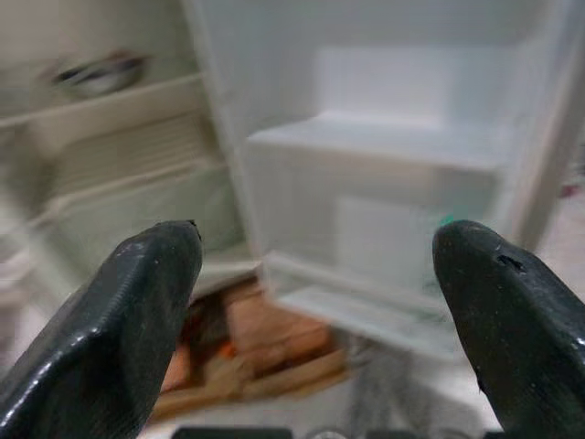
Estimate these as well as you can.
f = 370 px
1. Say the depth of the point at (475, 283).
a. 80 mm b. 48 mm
a.
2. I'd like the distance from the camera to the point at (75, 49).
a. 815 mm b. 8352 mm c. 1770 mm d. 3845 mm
a.
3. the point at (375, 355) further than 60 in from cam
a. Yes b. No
b.
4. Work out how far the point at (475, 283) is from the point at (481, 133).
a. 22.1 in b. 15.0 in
b.
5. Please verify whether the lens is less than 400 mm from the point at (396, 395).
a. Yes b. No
b.
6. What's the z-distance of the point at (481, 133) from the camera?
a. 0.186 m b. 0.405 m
b.
